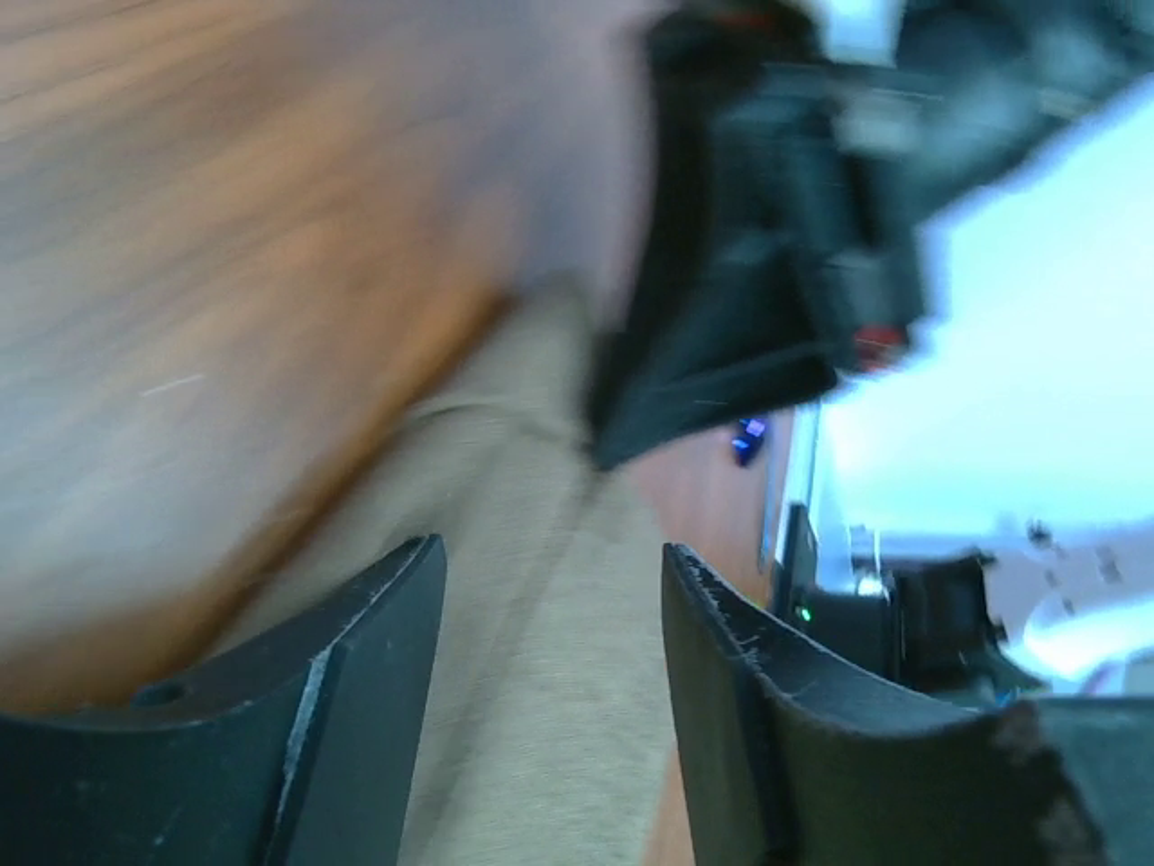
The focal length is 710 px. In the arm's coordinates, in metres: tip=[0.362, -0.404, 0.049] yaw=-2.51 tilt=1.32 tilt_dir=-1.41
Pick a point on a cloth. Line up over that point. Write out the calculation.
Cloth: pixel (547, 740)
Going straight down, the gripper lands at: (420, 557)
Offset right in the image ≈ 0.052 m
Offset up in the image ≈ -0.049 m
Image right, in the arm's axes = (cos(yaw), sin(yaw)) = (cos(-2.51), sin(-2.51)) = (-0.807, -0.590)
Image up, in the arm's axes = (-sin(yaw), cos(yaw)) = (0.590, -0.807)
Move = offset right × image right + offset up × image up = 0.052 × (-0.807, -0.590) + (-0.049) × (0.590, -0.807) = (-0.071, 0.009) m
New position = tip + move = (0.362, -0.404) + (-0.071, 0.009) = (0.291, -0.395) m
Length of the move = √((-0.071)² + 0.009²) = 0.072 m
Lined up already (within 0.02 m)? 0.072 ≥ 0.02, so no
